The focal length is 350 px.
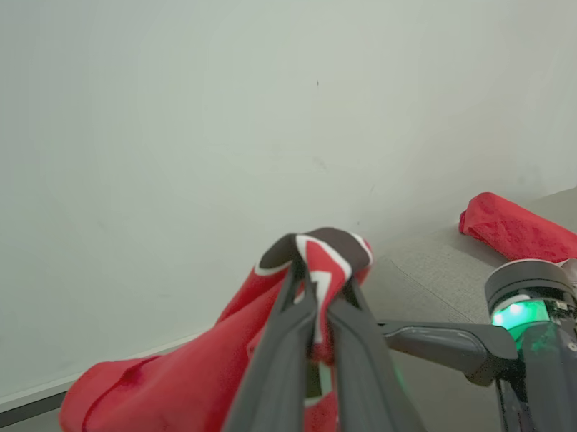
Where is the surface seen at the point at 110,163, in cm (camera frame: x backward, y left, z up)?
(-58.2, 28.7, 8.6)

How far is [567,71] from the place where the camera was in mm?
1103

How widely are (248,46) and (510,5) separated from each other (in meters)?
0.727

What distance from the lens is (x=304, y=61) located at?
2.187 ft

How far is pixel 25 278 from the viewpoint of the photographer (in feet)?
1.928

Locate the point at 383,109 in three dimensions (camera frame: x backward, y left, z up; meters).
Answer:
(-0.799, -0.220, 0.246)

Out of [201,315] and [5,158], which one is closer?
[5,158]

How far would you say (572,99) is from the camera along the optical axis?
1187 millimetres

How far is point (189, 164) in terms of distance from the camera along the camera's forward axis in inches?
25.35

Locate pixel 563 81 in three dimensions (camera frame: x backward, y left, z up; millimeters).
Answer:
(-1115, -935, 460)

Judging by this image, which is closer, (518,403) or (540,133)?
(518,403)

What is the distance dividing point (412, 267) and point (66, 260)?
1.962 feet

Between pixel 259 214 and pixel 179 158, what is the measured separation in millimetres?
206

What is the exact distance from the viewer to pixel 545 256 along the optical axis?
49.2 centimetres

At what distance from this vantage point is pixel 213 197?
0.691 meters

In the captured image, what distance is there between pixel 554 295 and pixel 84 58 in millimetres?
610

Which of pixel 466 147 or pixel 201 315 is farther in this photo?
pixel 466 147

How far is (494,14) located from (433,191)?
472 millimetres

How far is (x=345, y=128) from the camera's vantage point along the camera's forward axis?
30.38 inches

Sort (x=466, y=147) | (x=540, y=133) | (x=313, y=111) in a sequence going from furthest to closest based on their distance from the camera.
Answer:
(x=540, y=133) → (x=466, y=147) → (x=313, y=111)

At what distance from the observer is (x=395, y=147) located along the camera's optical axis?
34.13 inches

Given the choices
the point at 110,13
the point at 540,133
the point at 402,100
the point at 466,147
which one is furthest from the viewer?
the point at 540,133

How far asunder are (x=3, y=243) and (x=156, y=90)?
33.6cm
